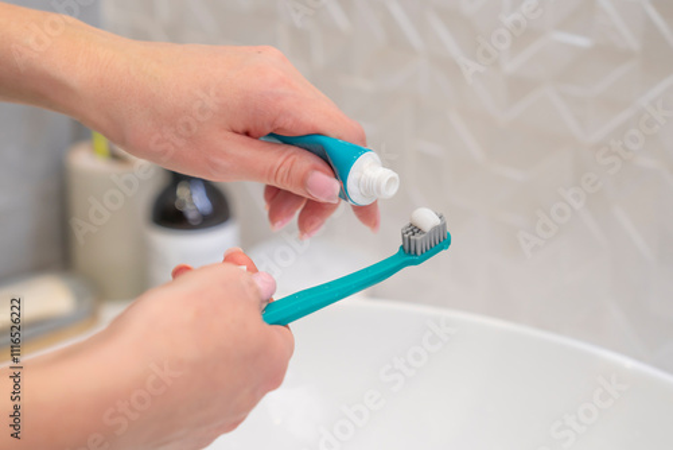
What's the distance between the teal toothpaste tube at x=349, y=167 and the beige container at x=109, y=218? Round it. -> 13 in.
If I'm looking through this camera, how far away is the teal toothpaste tube at x=349, y=167? Round it. -> 23 in.
Has the surface at x=85, y=38 got more than 42 in of space between it and the camera? Return a boolean. -> False
Depth of the beige container at x=109, y=218 from the viewer? Round it. -> 34 in.
Of the toothbrush at x=342, y=287 and the black bottle at x=189, y=227, which lies nearer to the camera? -> The toothbrush.
Distance of the surface at x=635, y=171 from the lens? Round it. -> 26 in.
quick q: the surface at x=609, y=326 under 15 in from the cam? Return a boolean. -> False
Is the surface at x=342, y=69 at less than 15 in from the camera? Return a boolean. -> False
